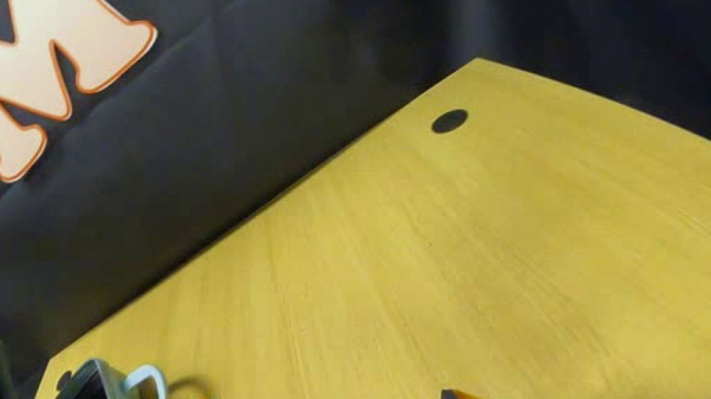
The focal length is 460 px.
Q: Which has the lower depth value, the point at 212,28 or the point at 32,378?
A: point at 212,28
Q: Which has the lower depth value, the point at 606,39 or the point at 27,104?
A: point at 27,104
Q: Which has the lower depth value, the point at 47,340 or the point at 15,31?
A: point at 15,31
